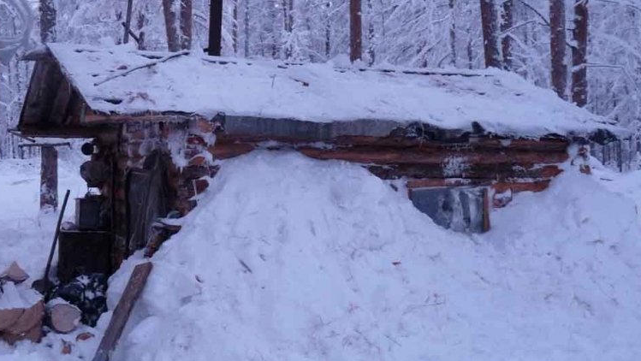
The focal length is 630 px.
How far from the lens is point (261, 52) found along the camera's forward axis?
108 feet

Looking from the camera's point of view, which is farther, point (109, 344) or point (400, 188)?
point (400, 188)

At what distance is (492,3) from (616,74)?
1359 cm

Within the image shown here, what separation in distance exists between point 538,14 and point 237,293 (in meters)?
12.3

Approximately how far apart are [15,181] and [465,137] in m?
16.3

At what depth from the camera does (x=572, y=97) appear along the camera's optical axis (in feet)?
53.6

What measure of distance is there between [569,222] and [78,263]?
657 cm

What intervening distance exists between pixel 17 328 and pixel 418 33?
1527 cm

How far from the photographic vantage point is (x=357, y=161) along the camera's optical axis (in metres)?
7.88

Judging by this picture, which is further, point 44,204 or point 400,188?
point 44,204

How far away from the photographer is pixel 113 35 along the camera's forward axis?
24.6m

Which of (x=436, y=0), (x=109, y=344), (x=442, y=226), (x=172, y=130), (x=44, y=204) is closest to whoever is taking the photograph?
(x=109, y=344)

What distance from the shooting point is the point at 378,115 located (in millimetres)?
7415

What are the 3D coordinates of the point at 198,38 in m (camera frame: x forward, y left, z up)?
(18.05, 3.57, 4.19)

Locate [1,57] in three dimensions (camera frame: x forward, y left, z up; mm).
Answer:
(7342, 3933, 1514)

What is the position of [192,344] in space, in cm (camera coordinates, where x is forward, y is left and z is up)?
(551, 114, -146)

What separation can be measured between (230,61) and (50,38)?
5455 mm

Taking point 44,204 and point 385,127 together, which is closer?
point 385,127

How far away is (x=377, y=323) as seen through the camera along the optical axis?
6.28 meters

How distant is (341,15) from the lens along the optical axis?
25.9 m

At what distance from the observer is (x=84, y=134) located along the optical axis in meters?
9.57

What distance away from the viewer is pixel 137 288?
19.5 ft

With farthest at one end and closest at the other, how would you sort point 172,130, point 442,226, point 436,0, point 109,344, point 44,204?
point 436,0 → point 44,204 → point 442,226 → point 172,130 → point 109,344
